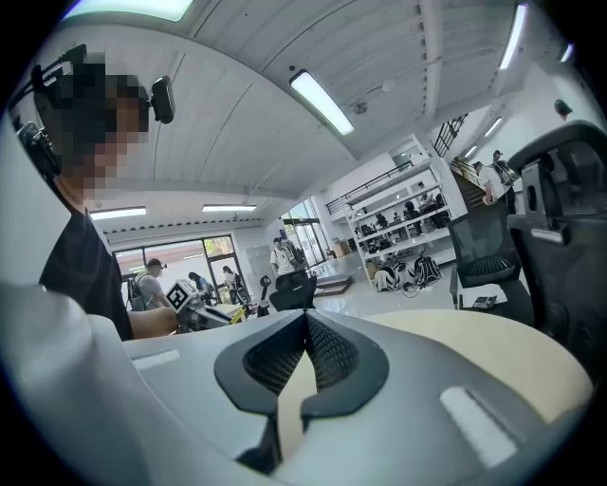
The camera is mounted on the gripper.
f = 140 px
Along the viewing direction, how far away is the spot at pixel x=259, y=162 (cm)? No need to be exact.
approx. 230 cm
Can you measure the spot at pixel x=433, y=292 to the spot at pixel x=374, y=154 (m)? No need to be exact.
approx. 2.92 m
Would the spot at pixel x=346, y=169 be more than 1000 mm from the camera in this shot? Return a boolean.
true
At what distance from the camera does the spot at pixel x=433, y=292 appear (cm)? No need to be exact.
approx. 152 cm
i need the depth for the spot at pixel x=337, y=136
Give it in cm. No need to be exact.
approx. 203 cm
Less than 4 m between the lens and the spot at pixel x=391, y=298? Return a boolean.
true
